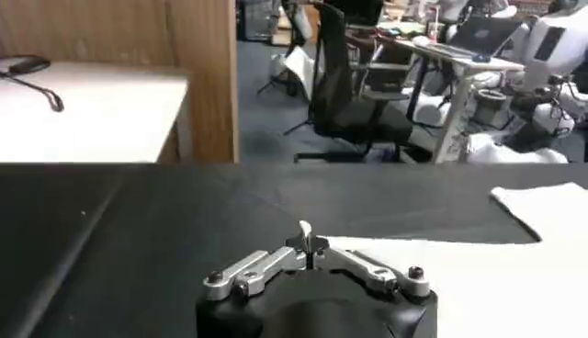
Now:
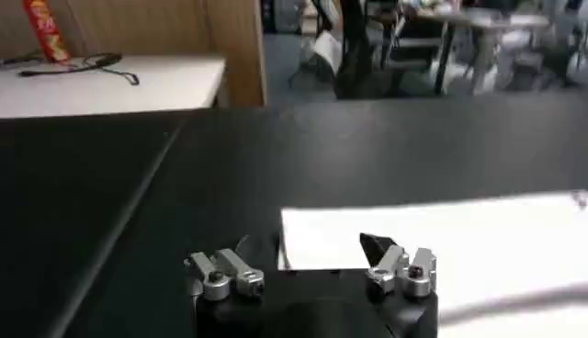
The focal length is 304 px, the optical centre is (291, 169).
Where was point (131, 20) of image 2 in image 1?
[70, 16]
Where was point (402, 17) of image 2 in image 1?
[380, 45]
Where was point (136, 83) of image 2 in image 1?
[59, 108]
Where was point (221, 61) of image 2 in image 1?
[183, 83]
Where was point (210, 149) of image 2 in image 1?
[152, 255]
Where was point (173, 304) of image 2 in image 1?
out of view
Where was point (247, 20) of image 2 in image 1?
[219, 36]
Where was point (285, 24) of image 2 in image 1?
[255, 32]
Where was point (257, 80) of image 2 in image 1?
[227, 107]
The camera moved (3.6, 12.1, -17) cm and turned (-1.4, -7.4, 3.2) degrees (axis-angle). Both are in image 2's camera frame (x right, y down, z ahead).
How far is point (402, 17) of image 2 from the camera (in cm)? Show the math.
Same point in image 1: (380, 45)
Lens distortion: small
With the camera's turn undone = (380, 45) rotated by (1.4, 7.4, -3.2) degrees = (418, 24)
Parallax in x = 418 - 402 = 16 px
Pixels from centre = 418 - 291 = 127 px
Depth = (focal length * move right - pixels from centre * move ahead) / parallax = (304 * 3.6 - 127 * (-17)) / 16 = (1094.4 - (-2159)) / 16 = 3253.4 / 16 = 203.3 cm
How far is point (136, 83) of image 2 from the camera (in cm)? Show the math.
Same point in image 1: (59, 108)
Lens distortion: small
With the camera's turn undone = (59, 108) rotated by (1.4, 7.4, -3.2) degrees = (112, 117)
Parallax in y = 117 - 83 = 34 px
Pixels from centre = 117 - 169 = -52 px
Depth = (focal length * move down - pixels from centre * move ahead) / parallax = (304 * 12.1 - (-52) * (-17)) / 34 = (3678.4 - 884) / 34 = 2794.4 / 34 = 82.2 cm
